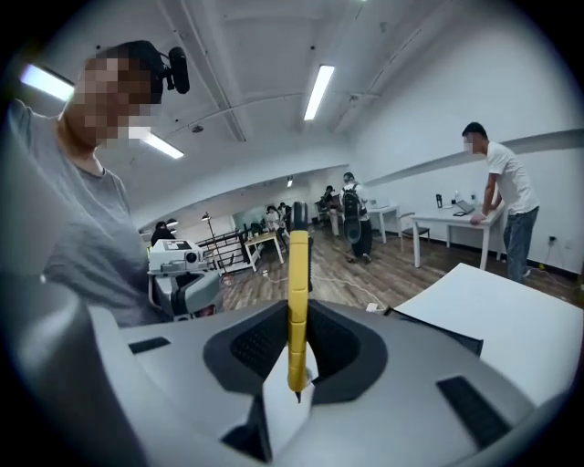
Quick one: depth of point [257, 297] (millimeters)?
1935 millimeters

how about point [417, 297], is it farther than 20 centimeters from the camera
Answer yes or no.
Yes

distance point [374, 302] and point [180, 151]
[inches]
138.4 inches

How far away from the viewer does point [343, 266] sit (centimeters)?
219.5 centimeters

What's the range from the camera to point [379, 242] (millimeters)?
2694 millimeters

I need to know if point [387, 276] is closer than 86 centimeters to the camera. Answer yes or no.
No

